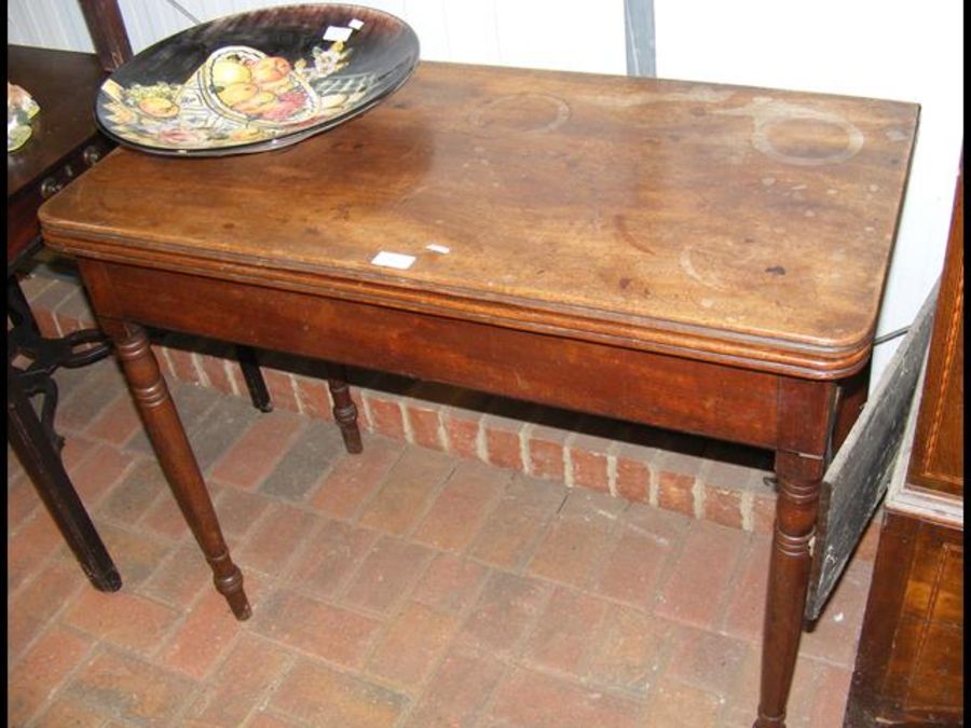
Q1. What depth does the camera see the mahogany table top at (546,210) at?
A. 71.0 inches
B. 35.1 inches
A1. A. 71.0 inches

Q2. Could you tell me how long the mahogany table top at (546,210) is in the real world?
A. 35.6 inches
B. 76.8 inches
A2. A. 35.6 inches

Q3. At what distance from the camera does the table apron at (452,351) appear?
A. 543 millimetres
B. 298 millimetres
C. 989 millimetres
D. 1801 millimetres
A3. D. 1801 millimetres

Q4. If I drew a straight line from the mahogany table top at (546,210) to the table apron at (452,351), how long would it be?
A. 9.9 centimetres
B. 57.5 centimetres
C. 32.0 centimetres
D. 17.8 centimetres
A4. D. 17.8 centimetres

